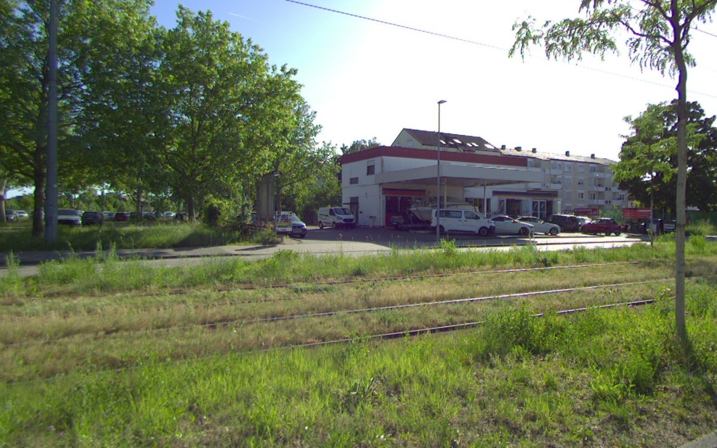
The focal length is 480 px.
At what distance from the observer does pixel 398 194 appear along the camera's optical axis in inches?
1755

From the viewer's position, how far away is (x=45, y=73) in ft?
81.9

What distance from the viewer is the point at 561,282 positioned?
9282mm

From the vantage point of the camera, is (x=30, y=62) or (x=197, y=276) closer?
(x=197, y=276)

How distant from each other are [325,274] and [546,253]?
803 centimetres

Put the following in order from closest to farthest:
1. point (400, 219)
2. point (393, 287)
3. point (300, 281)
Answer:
point (393, 287)
point (300, 281)
point (400, 219)

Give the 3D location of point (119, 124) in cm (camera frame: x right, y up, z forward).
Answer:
(-1179, 473, 2386)

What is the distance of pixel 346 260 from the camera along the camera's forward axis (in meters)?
12.1

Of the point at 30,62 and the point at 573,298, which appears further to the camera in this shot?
the point at 30,62

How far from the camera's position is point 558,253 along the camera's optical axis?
51.7ft

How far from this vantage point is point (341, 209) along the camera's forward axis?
142 feet

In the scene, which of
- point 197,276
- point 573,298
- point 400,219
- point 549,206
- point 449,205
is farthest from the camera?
point 549,206

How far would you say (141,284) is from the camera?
9.18 meters

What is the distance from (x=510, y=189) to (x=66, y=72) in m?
41.2

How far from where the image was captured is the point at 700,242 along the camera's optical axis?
64.0ft

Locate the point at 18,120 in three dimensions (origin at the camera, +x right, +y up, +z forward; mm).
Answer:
(-18060, 5291, 25816)

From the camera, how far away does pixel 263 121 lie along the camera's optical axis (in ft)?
111

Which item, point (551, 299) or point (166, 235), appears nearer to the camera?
point (551, 299)

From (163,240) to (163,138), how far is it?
11280mm

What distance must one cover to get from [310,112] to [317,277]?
63.2 meters

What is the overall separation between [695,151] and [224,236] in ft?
150

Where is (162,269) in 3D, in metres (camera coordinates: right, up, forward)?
(-4.00, -0.89, 9.96)

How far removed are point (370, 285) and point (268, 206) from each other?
21.7 meters
